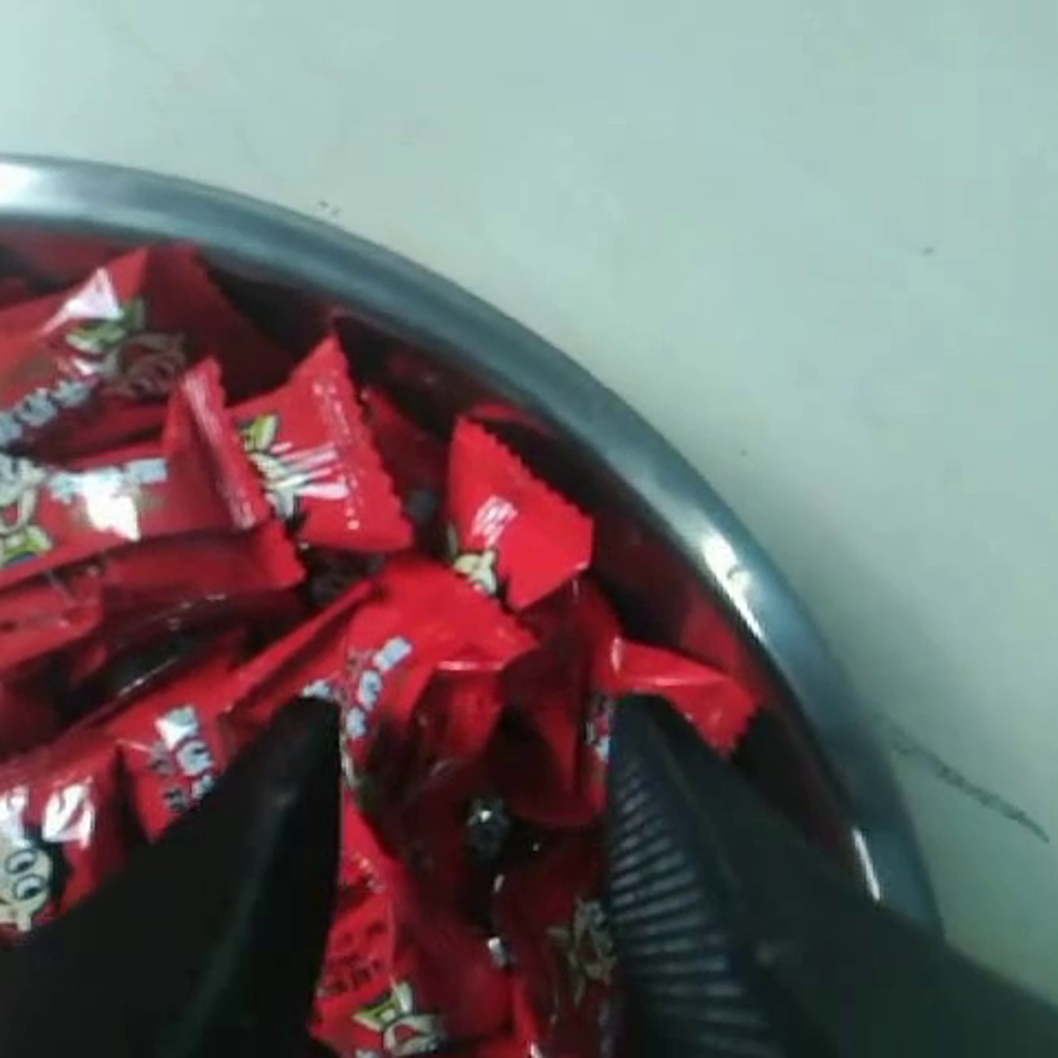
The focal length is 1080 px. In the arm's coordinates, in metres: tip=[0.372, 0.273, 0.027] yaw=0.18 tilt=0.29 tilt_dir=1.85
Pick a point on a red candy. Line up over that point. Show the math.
Red candy: at (516, 538)
Where the gripper would land: (478, 745)
Offset right in the picture ≈ 0.004 m
Offset up in the picture ≈ 0.025 m
Picture right, in the arm's axes = (cos(yaw), sin(yaw)) = (cos(0.18), sin(0.18)) = (0.984, 0.179)
Picture up, in the arm's axes = (-sin(yaw), cos(yaw)) = (-0.179, 0.984)
Move = offset right × picture right + offset up × picture up = 0.004 × (0.984, 0.179) + 0.025 × (-0.179, 0.984) = (-0.001, 0.025) m
Goal = tip + move = (0.372, 0.273) + (-0.001, 0.025) = (0.371, 0.298) m
Distance to move = √((-0.001)² + 0.025²) = 0.025 m
Lined up to begin with (within 0.02 m)? 0.025 ≥ 0.02, so no
